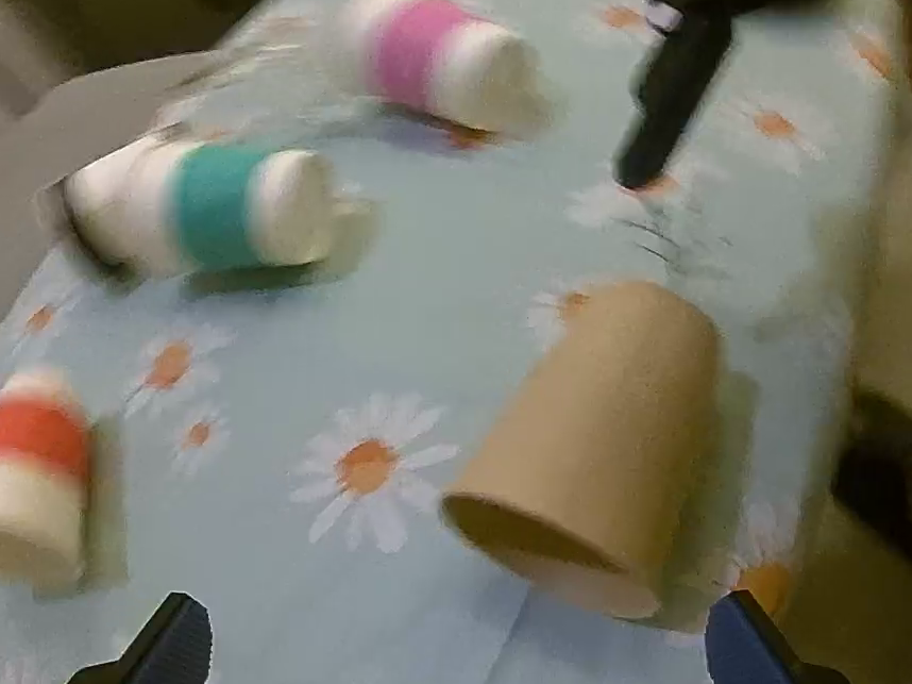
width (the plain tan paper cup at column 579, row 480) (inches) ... 2.2
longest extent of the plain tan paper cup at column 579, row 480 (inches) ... 3.9
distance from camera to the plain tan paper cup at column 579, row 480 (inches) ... 6.2
